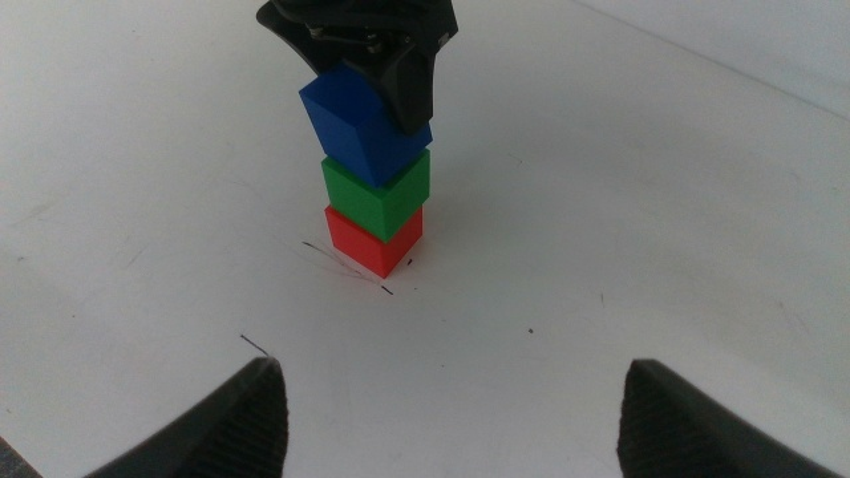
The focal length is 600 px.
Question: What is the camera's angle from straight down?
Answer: 34°

